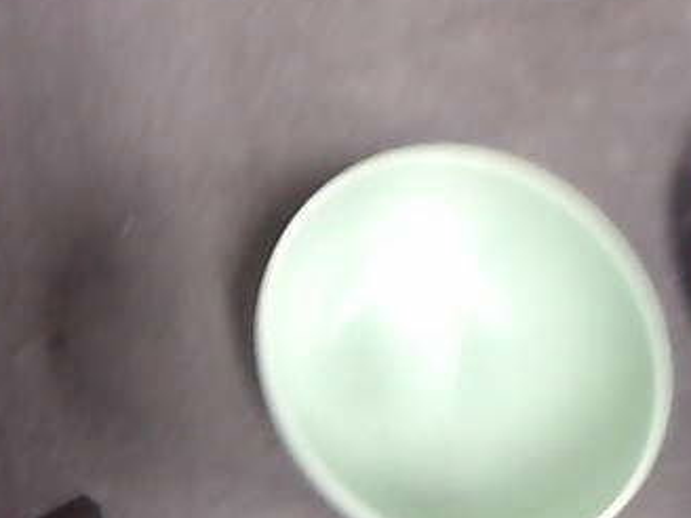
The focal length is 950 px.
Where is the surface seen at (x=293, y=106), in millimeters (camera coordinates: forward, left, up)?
(379, 20, 59)

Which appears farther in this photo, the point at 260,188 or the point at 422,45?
the point at 422,45

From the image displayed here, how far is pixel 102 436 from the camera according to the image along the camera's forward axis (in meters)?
0.313

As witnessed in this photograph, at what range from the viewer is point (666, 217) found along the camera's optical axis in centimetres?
40.4

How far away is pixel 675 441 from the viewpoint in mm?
363

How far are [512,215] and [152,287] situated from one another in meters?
0.127

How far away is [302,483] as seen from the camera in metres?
0.324

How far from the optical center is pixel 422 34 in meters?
0.408

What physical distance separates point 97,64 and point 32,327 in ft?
0.336

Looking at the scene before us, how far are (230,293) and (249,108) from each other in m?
0.076

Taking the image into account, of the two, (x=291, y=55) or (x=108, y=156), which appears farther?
(x=291, y=55)

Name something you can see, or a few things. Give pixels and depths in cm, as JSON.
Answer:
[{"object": "green bowl", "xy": [464, 354], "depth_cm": 34.8}]

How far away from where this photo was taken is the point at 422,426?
0.333m

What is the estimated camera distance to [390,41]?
40.2 centimetres

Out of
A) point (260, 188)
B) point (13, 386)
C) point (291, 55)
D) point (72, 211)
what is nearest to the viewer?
point (13, 386)

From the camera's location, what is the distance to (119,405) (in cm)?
31.8

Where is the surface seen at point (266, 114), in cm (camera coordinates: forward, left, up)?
(37.4, 3.0, 5.5)

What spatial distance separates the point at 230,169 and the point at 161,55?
5.1 cm
